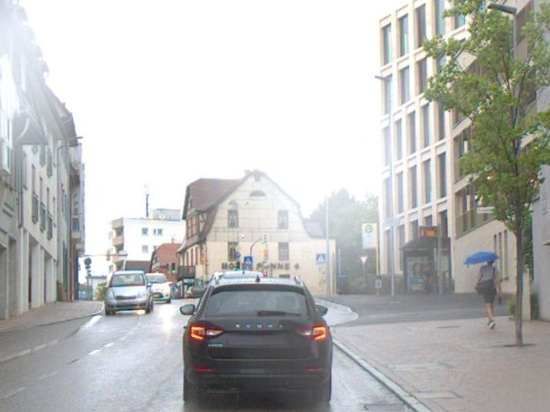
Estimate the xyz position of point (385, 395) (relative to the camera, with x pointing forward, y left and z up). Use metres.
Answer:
(16.86, -1.41, -2.31)

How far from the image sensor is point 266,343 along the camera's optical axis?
48.2 ft

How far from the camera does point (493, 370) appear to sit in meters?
19.8

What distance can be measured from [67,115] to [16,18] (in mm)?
14646

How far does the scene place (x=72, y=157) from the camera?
79.8m

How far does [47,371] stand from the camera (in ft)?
70.9

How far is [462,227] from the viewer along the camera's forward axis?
71.5m

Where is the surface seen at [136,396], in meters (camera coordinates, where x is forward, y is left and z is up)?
(16.84, 1.77, -2.32)

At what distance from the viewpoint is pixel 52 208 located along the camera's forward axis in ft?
202

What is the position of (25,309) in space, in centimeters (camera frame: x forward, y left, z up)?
(5151, 964, -382)

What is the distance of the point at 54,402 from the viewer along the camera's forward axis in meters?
16.4

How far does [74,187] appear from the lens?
79.6 m

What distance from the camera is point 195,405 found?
15.0 metres
